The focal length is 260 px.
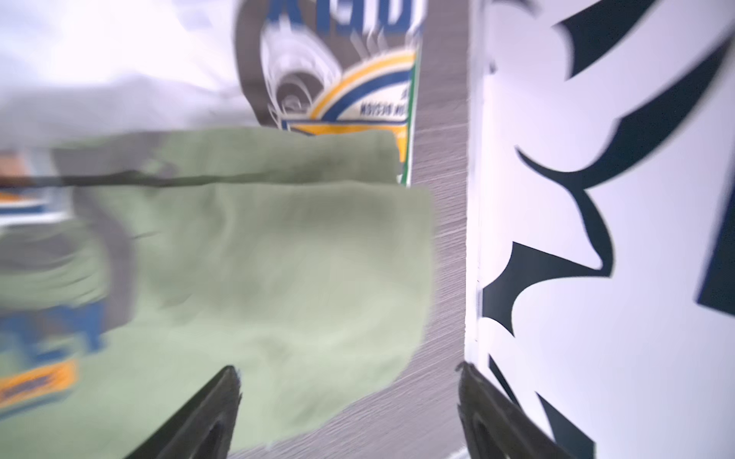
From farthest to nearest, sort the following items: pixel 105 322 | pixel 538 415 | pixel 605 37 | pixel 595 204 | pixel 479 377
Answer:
pixel 538 415
pixel 595 204
pixel 605 37
pixel 105 322
pixel 479 377

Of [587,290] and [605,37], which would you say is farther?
[587,290]

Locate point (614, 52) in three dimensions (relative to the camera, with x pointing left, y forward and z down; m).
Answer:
(-0.195, 0.197, -0.127)

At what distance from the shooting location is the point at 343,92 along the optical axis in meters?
0.15

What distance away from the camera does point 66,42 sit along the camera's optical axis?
10.4 cm

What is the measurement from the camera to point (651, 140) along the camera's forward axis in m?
0.19

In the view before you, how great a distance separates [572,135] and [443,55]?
0.14 m

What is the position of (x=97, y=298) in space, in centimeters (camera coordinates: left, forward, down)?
(12.6, 12.4, 3.1)

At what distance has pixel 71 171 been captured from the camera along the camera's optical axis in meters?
0.12

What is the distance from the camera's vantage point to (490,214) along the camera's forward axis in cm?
28.3

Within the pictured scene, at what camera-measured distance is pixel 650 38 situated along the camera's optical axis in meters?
0.18

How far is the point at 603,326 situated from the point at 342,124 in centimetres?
30.9

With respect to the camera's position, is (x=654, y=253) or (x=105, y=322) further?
(x=654, y=253)

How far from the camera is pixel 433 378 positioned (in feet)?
0.91

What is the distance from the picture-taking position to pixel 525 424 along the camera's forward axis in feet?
0.23

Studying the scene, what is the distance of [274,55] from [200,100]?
4.3 centimetres

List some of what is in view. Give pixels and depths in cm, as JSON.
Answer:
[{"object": "black-and-white patterned wall", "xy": [596, 198], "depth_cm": 23.0}]

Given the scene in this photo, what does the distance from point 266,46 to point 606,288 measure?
0.33m
